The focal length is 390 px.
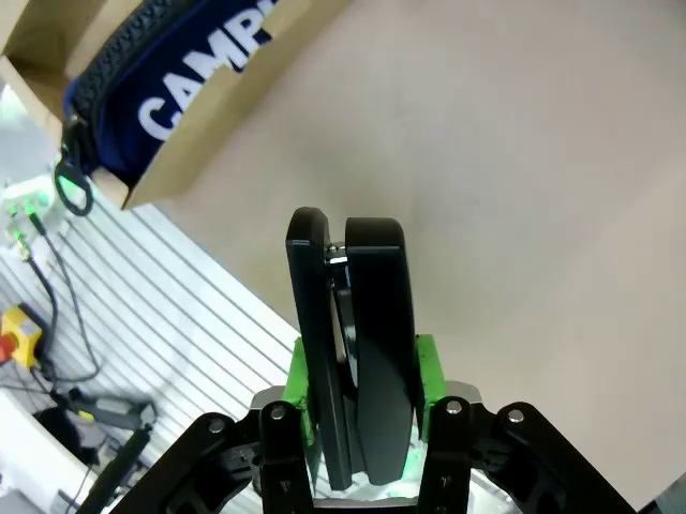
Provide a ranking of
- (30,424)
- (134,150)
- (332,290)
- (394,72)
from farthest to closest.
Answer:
(30,424), (394,72), (134,150), (332,290)

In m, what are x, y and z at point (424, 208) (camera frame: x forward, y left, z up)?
(0.271, -0.059, 0.041)

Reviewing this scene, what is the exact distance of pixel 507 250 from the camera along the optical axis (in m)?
0.27

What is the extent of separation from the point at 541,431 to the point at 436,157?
208 millimetres

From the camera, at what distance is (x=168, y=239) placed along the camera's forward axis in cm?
45.1

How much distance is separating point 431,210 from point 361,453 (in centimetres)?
18.0

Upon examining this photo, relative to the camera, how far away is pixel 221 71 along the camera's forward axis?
18.6 cm

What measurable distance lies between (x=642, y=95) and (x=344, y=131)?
0.25m

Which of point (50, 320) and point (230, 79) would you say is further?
point (50, 320)

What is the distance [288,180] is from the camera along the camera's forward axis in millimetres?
274

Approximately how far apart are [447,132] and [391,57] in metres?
0.07

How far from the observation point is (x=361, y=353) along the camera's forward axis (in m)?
0.12

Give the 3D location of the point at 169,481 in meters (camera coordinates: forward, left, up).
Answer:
(0.081, 0.043, -0.054)

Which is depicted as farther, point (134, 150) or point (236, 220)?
point (236, 220)

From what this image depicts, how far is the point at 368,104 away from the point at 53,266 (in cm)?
52.2

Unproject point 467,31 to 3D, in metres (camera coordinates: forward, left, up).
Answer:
(0.231, -0.089, 0.165)

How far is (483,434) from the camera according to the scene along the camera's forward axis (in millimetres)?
99

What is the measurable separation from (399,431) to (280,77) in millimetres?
236

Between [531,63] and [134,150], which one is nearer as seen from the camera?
[134,150]

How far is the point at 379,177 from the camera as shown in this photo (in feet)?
0.88

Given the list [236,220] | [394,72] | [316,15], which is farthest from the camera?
[236,220]

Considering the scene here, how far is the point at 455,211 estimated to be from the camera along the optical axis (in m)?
0.27

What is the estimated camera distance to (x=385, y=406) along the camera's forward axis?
0.436 feet
